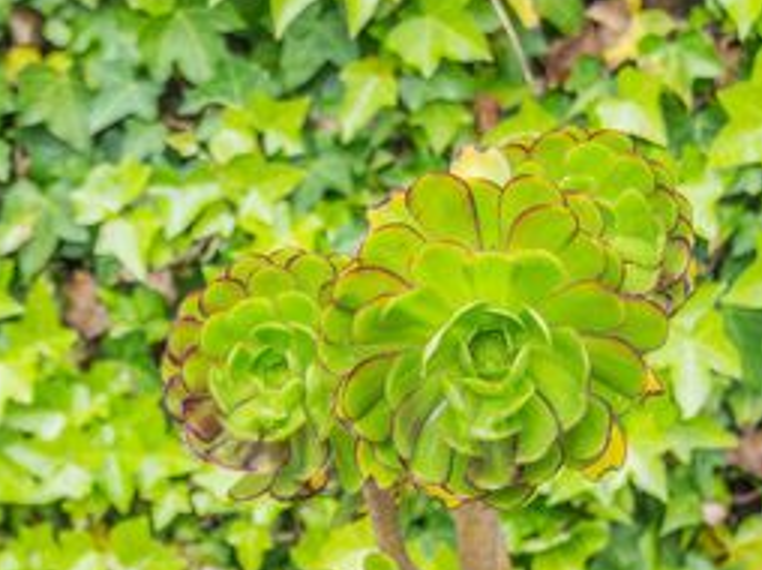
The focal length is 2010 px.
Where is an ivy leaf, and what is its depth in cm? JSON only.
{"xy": [697, 352], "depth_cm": 97.3}
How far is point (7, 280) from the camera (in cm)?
104.3
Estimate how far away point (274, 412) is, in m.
0.599
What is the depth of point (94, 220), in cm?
101.8
